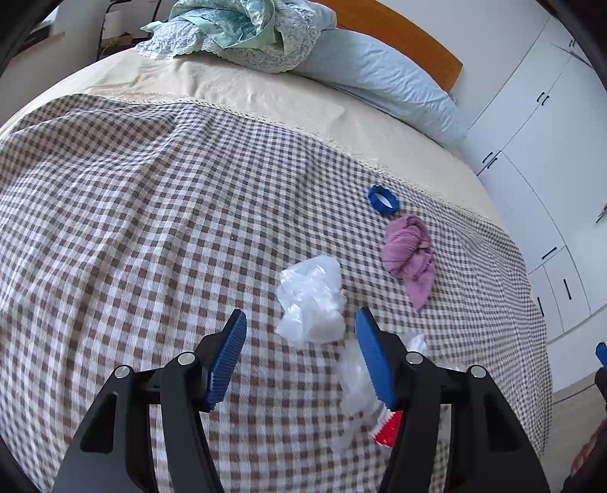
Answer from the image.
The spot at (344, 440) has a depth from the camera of 138 mm.
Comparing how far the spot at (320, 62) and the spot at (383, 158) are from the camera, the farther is the spot at (320, 62).
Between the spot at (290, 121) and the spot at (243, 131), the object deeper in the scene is the spot at (290, 121).
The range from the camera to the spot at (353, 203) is 310 mm.
